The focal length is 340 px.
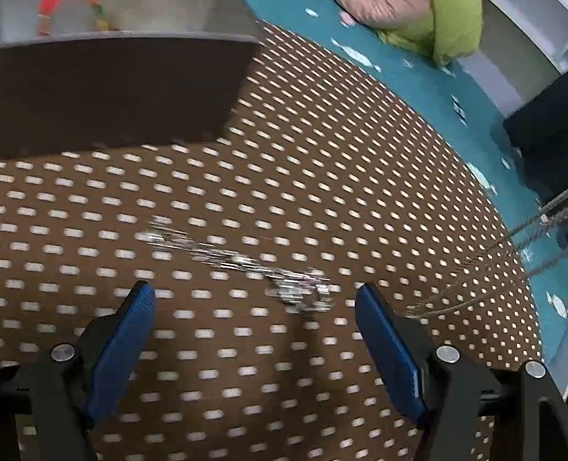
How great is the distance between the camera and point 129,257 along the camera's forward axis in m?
0.131

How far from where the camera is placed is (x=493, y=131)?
1082mm

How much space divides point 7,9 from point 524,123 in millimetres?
1291

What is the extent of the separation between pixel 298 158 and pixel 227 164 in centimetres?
4.5

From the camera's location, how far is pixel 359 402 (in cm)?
14.2

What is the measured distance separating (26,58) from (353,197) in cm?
18.3

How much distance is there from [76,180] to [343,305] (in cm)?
14.3

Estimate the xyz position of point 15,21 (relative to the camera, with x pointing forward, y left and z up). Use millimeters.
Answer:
(122, 162, 124)

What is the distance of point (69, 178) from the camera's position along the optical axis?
0.133 metres

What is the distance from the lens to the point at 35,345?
9.8 centimetres

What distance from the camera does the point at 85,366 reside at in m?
0.066

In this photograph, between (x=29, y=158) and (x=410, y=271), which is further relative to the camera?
(x=410, y=271)

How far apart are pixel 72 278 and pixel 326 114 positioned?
0.191 m

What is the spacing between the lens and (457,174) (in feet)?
0.863

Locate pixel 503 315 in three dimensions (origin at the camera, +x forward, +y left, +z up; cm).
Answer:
(21.0, -16.8, -6.9)

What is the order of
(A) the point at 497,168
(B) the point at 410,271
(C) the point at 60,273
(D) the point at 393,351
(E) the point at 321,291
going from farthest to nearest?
(A) the point at 497,168 → (B) the point at 410,271 → (E) the point at 321,291 → (C) the point at 60,273 → (D) the point at 393,351

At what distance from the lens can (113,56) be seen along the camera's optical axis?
0.102 m

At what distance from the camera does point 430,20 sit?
3.064 ft

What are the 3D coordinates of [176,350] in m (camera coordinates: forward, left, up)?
(0.123, 0.042, -0.049)

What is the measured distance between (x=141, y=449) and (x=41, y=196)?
11.8 cm

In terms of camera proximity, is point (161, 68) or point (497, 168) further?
point (497, 168)

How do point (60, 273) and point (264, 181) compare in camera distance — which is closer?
point (60, 273)

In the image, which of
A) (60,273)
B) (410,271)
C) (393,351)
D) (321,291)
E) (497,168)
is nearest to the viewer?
(393,351)
